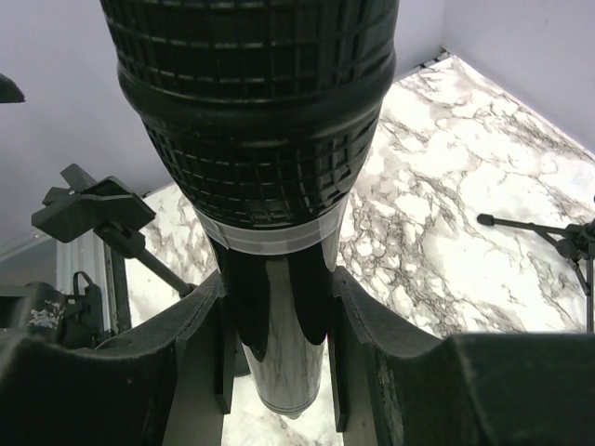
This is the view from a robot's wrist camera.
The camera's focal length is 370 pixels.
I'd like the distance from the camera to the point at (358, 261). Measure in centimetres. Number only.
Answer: 51.0
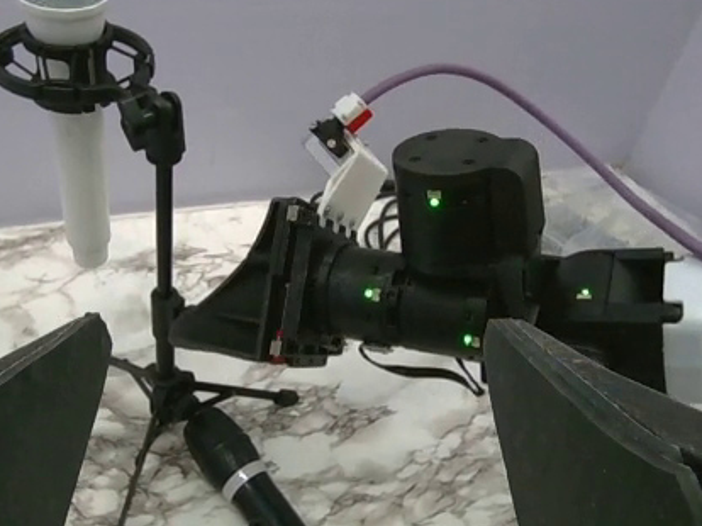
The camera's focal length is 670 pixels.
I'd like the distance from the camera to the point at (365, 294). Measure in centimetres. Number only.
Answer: 38.1
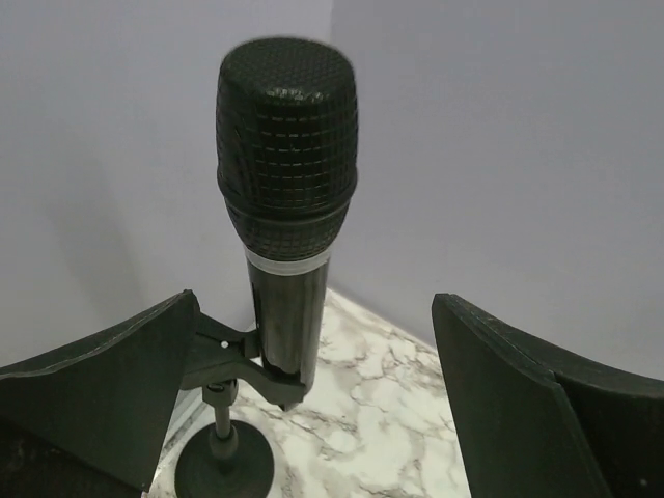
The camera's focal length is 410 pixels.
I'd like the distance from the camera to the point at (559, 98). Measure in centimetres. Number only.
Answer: 33.4
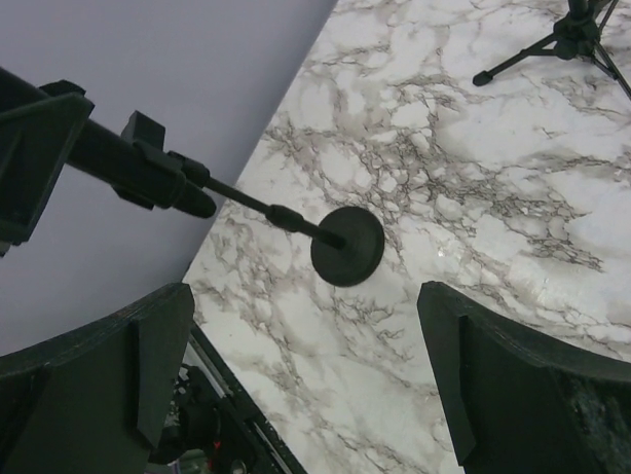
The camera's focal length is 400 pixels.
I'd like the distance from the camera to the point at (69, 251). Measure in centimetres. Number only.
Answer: 64.9
